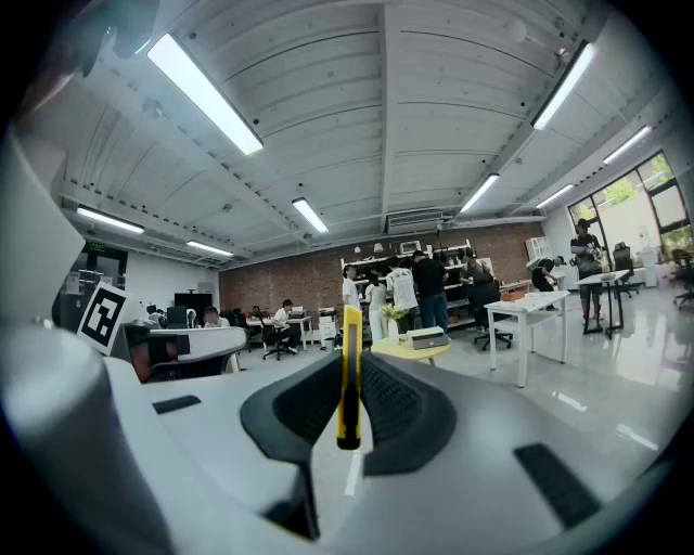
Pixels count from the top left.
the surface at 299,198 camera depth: 211 centimeters
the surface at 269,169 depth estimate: 183 centimeters
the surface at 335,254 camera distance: 441 centimeters
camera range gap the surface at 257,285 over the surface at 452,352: 243 centimeters
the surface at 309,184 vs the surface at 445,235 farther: the surface at 445,235
